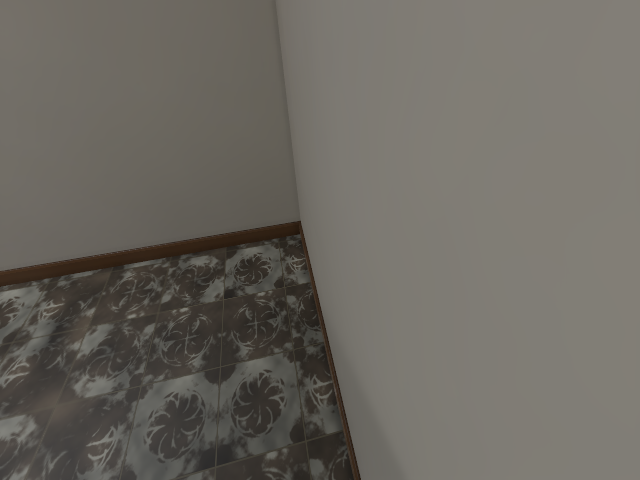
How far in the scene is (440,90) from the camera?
4.09 inches

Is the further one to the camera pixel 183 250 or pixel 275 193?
pixel 183 250

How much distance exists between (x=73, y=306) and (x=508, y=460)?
1648 millimetres

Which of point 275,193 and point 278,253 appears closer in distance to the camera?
point 275,193

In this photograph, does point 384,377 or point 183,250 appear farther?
point 183,250

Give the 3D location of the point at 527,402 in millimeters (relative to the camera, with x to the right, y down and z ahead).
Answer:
(79, 62, 88)

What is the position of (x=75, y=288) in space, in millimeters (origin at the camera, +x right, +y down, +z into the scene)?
(-1248, 248, 1185)

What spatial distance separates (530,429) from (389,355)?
152mm

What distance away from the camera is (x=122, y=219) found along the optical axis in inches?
42.14

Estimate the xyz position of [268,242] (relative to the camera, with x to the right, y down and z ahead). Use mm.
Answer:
(-301, 15, 1357)

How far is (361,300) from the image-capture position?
1.001ft

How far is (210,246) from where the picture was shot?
130.8cm

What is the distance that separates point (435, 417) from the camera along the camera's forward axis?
0.162 meters

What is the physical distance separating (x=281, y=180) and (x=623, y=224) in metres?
1.108

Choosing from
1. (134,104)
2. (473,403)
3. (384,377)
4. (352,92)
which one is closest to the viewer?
(473,403)

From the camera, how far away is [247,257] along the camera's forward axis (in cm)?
129.1

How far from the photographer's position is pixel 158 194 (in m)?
1.015

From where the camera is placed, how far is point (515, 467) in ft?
0.328

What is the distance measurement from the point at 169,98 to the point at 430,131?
94.6 centimetres

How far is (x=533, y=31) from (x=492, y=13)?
1.9cm

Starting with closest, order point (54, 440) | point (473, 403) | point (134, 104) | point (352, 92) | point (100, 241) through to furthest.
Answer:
point (473, 403), point (352, 92), point (134, 104), point (54, 440), point (100, 241)

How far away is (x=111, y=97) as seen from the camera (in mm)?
731

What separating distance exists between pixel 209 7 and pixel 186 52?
0.135 meters
